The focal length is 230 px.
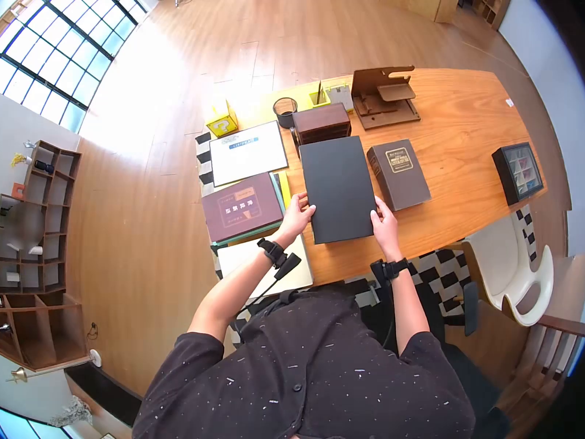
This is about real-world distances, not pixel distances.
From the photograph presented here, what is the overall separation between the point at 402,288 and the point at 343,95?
2.205 ft

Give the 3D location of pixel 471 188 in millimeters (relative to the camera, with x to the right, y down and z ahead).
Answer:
(722, -116, 676)

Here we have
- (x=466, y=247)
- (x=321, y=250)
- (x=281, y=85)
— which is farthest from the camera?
(x=281, y=85)

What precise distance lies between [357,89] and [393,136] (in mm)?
226

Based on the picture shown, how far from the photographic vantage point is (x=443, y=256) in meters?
1.357

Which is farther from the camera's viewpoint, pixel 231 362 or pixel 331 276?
pixel 331 276

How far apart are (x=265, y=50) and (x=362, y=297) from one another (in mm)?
2288

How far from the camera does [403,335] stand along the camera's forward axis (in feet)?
1.289

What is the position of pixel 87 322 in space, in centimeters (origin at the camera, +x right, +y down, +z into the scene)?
(-212.9, 114.9, 144.2)

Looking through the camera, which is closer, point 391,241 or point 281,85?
point 391,241

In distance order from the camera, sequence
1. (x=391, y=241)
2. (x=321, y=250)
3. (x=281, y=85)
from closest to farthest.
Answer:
(x=391, y=241) → (x=321, y=250) → (x=281, y=85)

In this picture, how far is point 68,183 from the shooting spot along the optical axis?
1.786m

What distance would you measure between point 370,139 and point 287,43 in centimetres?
171.0

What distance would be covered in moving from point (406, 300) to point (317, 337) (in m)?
0.228

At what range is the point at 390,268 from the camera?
45.6cm

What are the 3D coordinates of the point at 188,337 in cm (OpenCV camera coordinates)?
(-16.4, 19.6, 30.3)

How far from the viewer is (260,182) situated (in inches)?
27.48

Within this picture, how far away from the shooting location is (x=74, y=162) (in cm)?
185.3

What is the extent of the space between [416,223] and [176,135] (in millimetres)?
1925

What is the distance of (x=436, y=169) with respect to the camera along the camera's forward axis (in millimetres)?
720

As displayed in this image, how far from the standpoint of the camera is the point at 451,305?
1283 mm

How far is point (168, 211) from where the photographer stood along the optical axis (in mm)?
1607
